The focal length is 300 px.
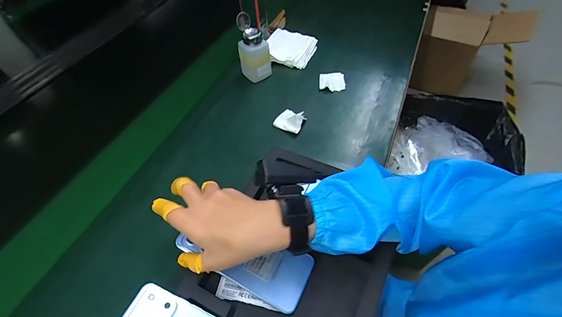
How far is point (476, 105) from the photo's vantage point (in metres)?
0.751

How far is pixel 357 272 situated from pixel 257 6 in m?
0.552

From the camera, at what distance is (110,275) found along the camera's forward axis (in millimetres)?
403

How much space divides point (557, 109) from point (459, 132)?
3.517ft

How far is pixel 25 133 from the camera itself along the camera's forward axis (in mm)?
1014

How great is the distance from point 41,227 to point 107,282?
0.410m

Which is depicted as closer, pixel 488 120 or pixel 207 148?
pixel 207 148

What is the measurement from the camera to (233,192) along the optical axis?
1.118 feet

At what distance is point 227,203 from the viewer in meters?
0.323

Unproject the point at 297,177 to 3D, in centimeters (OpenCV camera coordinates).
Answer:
(1.9, 2.2, 34.8)

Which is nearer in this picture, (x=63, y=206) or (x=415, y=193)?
(x=415, y=193)

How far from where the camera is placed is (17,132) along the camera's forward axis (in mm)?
1005

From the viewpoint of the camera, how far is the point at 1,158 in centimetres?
98.1

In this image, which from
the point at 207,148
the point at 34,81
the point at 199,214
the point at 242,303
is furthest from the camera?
the point at 34,81

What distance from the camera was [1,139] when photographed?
977 millimetres

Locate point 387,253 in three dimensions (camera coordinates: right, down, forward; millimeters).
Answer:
(129, 115, 365)

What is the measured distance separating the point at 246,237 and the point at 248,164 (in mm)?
222

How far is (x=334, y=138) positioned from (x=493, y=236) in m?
0.326

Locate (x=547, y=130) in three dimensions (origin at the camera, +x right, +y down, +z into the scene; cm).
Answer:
(129.3, -13.4, 145.8)

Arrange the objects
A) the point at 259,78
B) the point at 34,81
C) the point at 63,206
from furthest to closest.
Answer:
the point at 34,81, the point at 63,206, the point at 259,78

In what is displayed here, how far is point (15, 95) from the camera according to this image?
3.091 ft

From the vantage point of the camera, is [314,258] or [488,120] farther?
[488,120]

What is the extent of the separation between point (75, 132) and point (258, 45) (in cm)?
89.4
